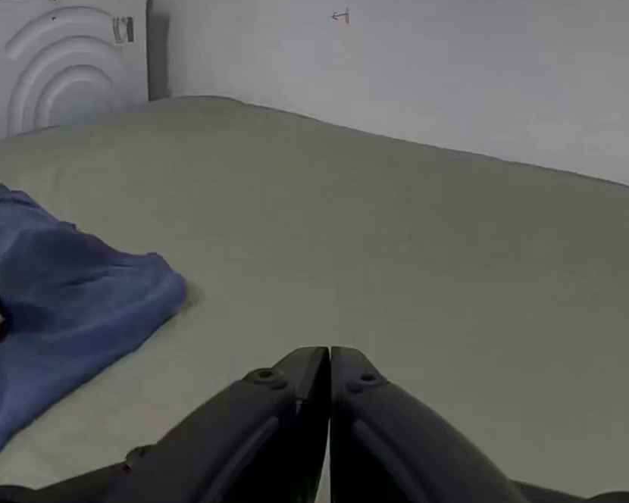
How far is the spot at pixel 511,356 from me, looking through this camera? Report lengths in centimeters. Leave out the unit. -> 34.6
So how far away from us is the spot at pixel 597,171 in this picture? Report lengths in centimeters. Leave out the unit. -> 80.6
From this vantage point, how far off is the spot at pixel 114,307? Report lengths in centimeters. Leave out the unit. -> 36.1
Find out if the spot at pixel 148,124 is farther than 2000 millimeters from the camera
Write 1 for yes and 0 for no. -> 0
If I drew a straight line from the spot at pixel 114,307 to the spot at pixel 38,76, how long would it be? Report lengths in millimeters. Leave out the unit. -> 844
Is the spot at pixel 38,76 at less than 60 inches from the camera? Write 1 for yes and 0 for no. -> 1
